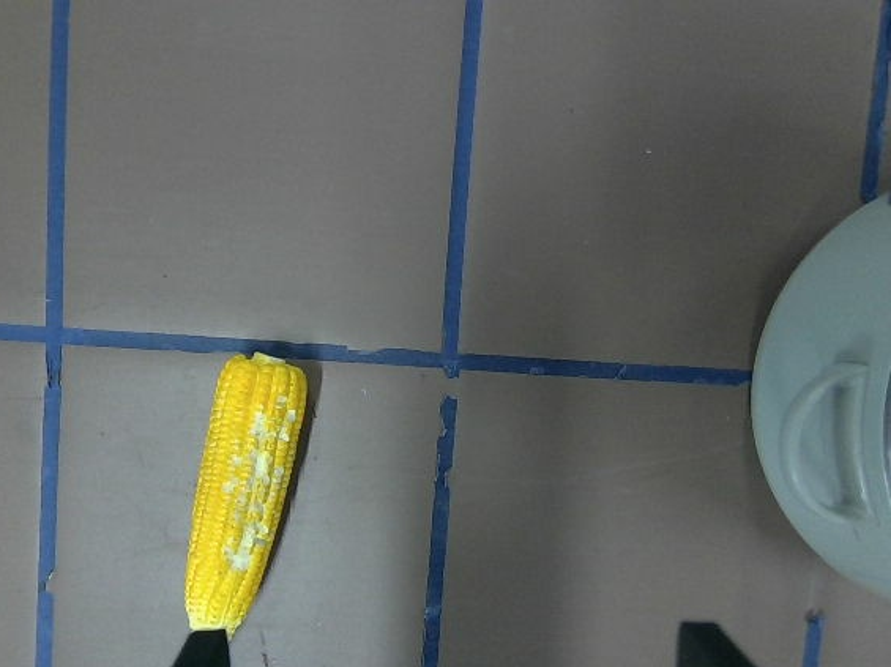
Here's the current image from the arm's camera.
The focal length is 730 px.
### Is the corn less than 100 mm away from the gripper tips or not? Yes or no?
no

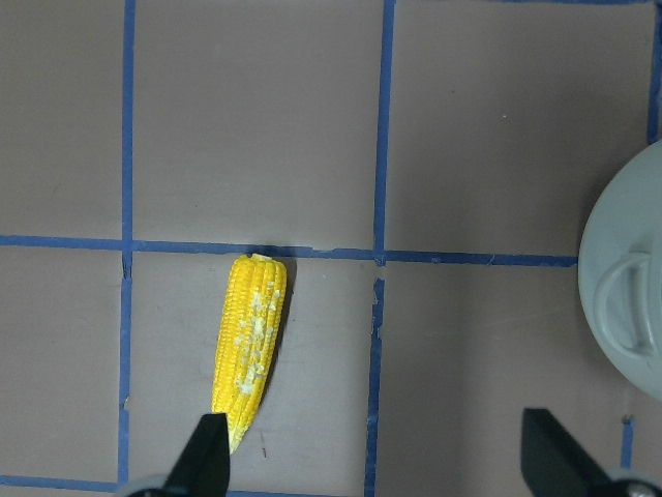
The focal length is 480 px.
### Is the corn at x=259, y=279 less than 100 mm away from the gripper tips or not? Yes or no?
no

